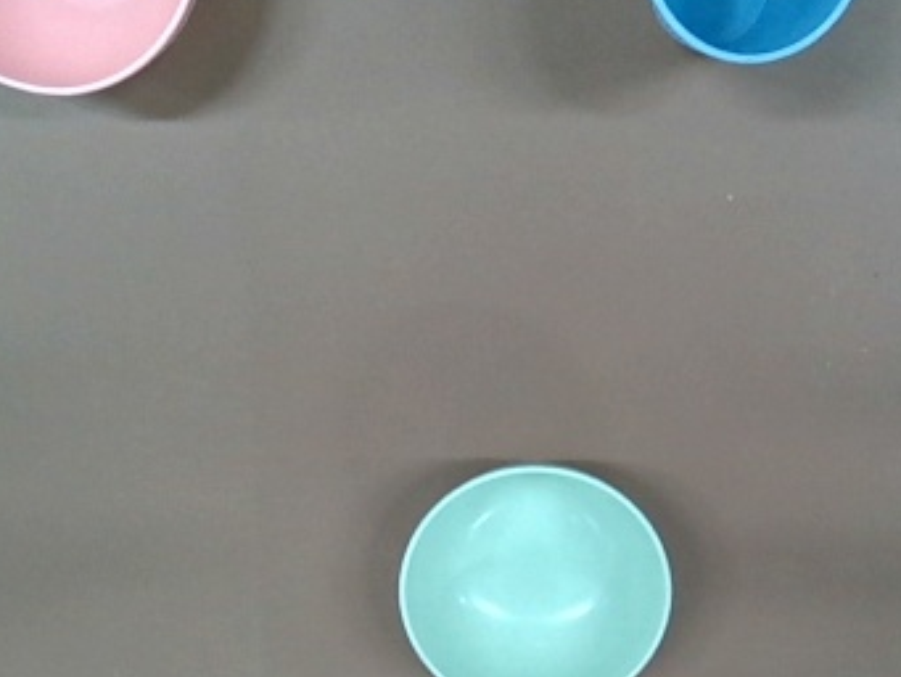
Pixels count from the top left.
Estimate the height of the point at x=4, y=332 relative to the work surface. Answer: Its height is 0.0 cm.
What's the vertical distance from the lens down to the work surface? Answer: It's 52.6 cm up.
